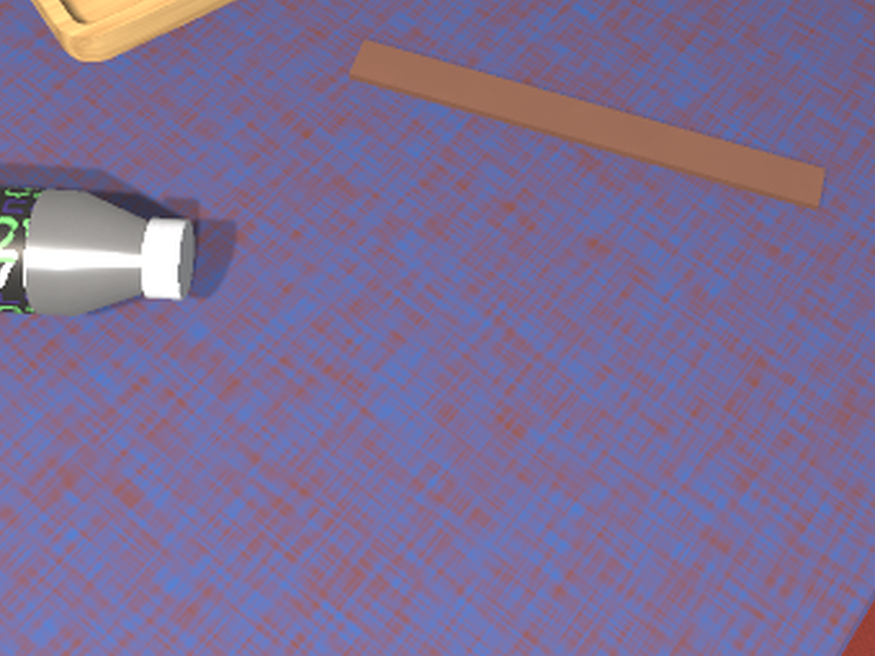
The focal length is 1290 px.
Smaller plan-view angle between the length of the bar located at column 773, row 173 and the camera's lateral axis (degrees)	17
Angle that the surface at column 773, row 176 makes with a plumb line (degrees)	89
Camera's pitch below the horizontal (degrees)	65
